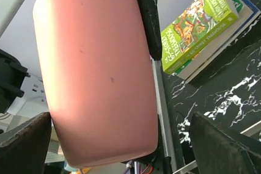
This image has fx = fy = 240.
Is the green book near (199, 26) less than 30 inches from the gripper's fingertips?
Yep
